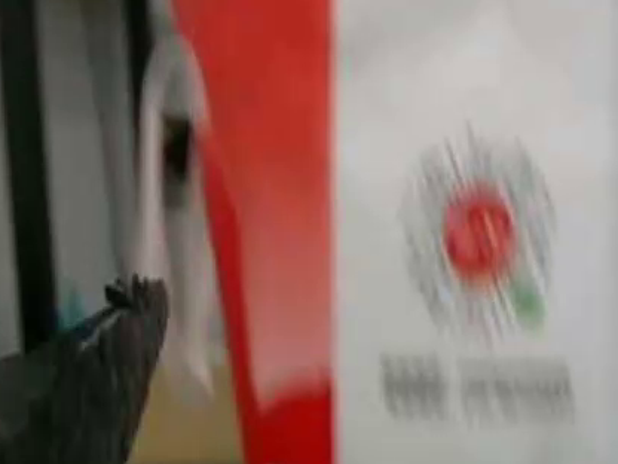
Q1. What's the distance to the point at (498,366) from the camera position in inches?
A1. 8.5

Q2. The point at (492,320) is how far from the camera in inches?
A2. 8.6

Q3. What distance separates the point at (514,317) from the point at (498,366) in inches?
A3. 0.5

Q4. What distance separates the point at (361,365) from the camera in inches?
A4. 9.0

Q5. Looking at this photo, what's the depth of the point at (581,396) in inches?
A5. 8.3

Q6. Measure how far the point at (361,365) and the point at (492,320) are from each other. Use inches.
A6. 1.7

Q7. From this vantage point, how far off is the point at (590,408) in inches?
A7. 8.2

